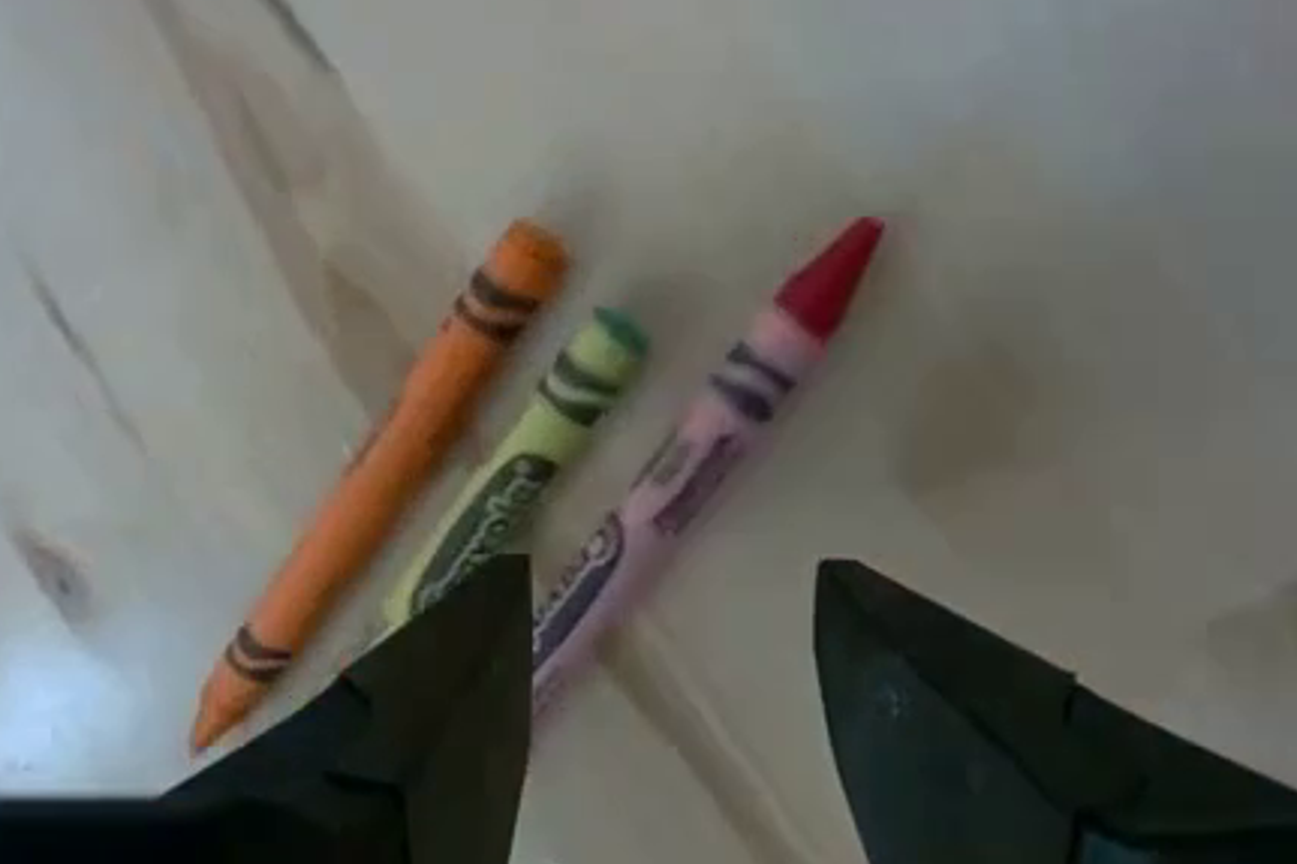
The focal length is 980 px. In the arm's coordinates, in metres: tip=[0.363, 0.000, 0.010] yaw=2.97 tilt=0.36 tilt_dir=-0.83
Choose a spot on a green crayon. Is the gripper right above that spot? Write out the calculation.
Green crayon: pixel (513, 471)
Spot straight below the gripper: (701, 569)
Error right in the picture ≈ -0.022 m
Error up in the picture ≈ 0.012 m
Picture right, in the arm's axes = (cos(yaw), sin(yaw)) = (cos(2.97), sin(2.97)) = (-0.985, 0.171)
Picture up, in the arm's axes = (-sin(yaw), cos(yaw)) = (-0.171, -0.985)
Move = error right * picture right + error up * picture up = -0.022 * (-0.985, 0.171) + 0.012 * (-0.171, -0.985) = (0.020, -0.016) m
Goal = tip + move = (0.363, 0.000) + (0.020, -0.016) = (0.383, -0.016) m
Distance to move = sqrt(0.020^2 + (-0.016)^2) = 0.026 m
Lined up (within 0.02 m)? 0.026 >= 0.02, so no
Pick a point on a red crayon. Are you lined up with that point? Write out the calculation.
Red crayon: pixel (702, 447)
Spot straight below the gripper: (701, 569)
Error right in the picture ≈ 0.001 m
Error up in the picture ≈ 0.015 m
Picture right, in the arm's axes = (cos(yaw), sin(yaw)) = (cos(2.97), sin(2.97)) = (-0.985, 0.171)
Picture up, in the arm's axes = (-sin(yaw), cos(yaw)) = (-0.171, -0.985)
Move = error right * picture right + error up * picture up = 0.001 * (-0.985, 0.171) + 0.015 * (-0.171, -0.985) = (-0.004, -0.015) m
Goal = tip + move = (0.363, 0.000) + (-0.004, -0.015) = (0.359, -0.015) m
Distance to move = sqrt((-0.004)^2 + (-0.015)^2) = 0.016 m
Lined up (within 0.02 m)? 0.016 < 0.02, so yes
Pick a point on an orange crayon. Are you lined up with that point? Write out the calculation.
Orange crayon: pixel (377, 486)
Spot straight below the gripper: (701, 569)
Error right in the picture ≈ -0.041 m
Error up in the picture ≈ 0.009 m
Picture right, in the arm's axes = (cos(yaw), sin(yaw)) = (cos(2.97), sin(2.97)) = (-0.985, 0.171)
Picture up, in the arm's axes = (-sin(yaw), cos(yaw)) = (-0.171, -0.985)
Move = error right * picture right + error up * picture up = -0.041 * (-0.985, 0.171) + 0.009 * (-0.171, -0.985) = (0.039, -0.016) m
Goal = tip + move = (0.363, 0.000) + (0.039, -0.016) = (0.402, -0.016) m
Distance to move = sqrt(0.039^2 + (-0.016)^2) = 0.042 m
Lined up (within 0.02 m)? 0.042 >= 0.02, so no
